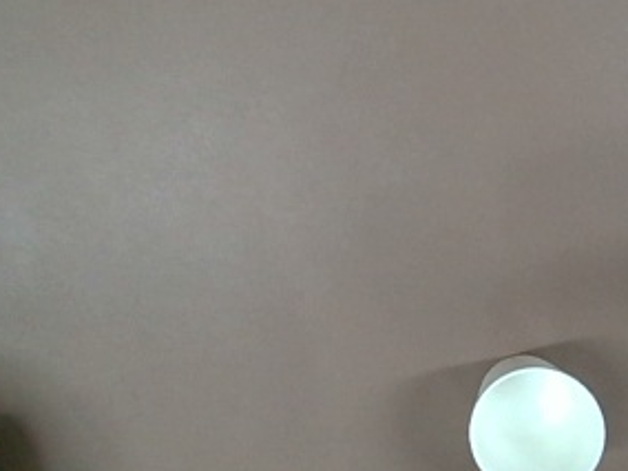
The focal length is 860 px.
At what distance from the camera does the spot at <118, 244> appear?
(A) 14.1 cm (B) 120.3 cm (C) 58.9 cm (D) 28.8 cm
C

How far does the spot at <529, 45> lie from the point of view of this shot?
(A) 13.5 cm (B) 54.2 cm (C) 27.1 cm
B

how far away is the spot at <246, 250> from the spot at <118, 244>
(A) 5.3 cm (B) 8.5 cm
B

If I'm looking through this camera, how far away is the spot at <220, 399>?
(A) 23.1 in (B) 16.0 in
A

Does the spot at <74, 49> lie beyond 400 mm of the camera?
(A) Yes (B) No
A

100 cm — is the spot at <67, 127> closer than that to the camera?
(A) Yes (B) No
A

